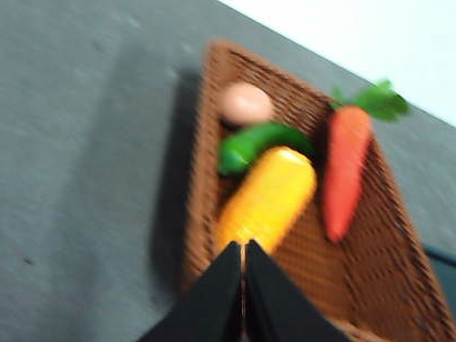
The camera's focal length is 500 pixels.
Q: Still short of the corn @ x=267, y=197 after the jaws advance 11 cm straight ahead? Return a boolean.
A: true
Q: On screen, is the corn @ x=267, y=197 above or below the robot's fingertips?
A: above
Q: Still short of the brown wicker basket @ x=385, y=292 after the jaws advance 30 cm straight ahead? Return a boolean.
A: false
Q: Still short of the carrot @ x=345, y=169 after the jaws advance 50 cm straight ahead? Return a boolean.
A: false
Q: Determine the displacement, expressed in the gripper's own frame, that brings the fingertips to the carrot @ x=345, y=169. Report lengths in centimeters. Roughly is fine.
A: right 9 cm, down 12 cm, forward 31 cm
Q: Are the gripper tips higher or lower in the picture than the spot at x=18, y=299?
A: higher
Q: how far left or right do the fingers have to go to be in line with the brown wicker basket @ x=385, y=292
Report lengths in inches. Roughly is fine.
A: right 4 in
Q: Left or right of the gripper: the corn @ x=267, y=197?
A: right
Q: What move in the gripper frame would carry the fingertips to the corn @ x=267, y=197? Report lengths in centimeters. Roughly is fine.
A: right 2 cm, down 9 cm, forward 20 cm
